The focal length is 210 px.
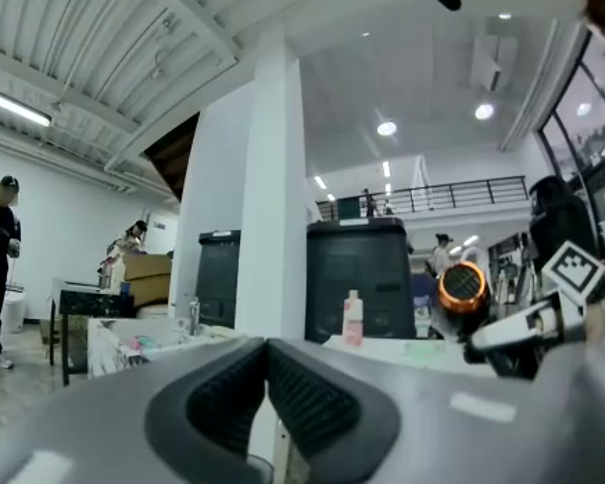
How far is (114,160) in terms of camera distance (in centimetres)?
215.6

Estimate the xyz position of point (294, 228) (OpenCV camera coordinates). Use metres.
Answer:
(-0.032, -0.061, 0.912)

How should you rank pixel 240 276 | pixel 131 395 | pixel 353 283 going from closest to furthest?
pixel 131 395 → pixel 240 276 → pixel 353 283

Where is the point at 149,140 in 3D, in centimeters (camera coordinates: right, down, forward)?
(-186.2, -128.2, 198.9)

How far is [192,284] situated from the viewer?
54.54 inches

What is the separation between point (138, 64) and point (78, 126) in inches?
62.84

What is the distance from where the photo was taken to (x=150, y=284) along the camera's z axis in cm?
145.5

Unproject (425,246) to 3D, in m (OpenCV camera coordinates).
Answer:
(3.594, 0.136, 5.895)

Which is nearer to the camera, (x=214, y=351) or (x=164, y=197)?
(x=214, y=351)

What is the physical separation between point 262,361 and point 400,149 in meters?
6.799

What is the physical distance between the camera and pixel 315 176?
5.871 m

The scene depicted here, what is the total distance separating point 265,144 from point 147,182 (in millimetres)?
3149

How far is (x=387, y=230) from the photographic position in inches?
40.09

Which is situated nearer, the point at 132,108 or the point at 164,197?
the point at 132,108

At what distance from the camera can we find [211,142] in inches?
65.58

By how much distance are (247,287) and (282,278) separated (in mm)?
166

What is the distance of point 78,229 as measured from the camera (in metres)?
2.266

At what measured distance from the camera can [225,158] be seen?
175.5 centimetres

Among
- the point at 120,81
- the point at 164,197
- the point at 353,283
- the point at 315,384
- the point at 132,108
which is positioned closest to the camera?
the point at 315,384

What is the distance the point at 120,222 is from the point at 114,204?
0.366 meters

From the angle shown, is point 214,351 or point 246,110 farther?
point 246,110

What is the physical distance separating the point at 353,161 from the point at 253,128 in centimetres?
531.0

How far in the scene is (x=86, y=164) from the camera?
86.44 inches
